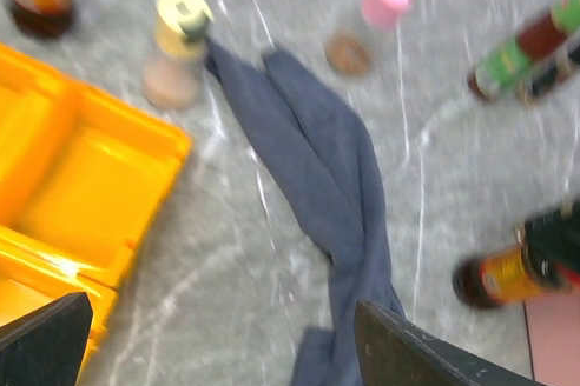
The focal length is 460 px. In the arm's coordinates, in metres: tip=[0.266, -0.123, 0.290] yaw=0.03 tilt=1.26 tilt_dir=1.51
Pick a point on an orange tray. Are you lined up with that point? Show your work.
Orange tray: at (41, 192)
Where the gripper would land if lowered vertically: (141, 382)
Offset right in the image: about -0.105 m
Offset up in the image: about 0.162 m
Image right, in the arm's axes = (cos(yaw), sin(yaw)) = (cos(0.03), sin(0.03)) = (1.000, 0.030)
Image up, in the arm's axes = (-sin(yaw), cos(yaw)) = (-0.030, 1.000)
Move = offset right * image right + offset up * image up = -0.105 * (1.000, 0.030) + 0.162 * (-0.030, 1.000) = (-0.110, 0.159) m
Goal = tip + move = (0.266, -0.123) + (-0.110, 0.159) = (0.156, 0.036) m
Length of the move = sqrt((-0.110)^2 + 0.159^2) = 0.193 m
Lined up (within 0.02 m)? 0.193 >= 0.02, so no
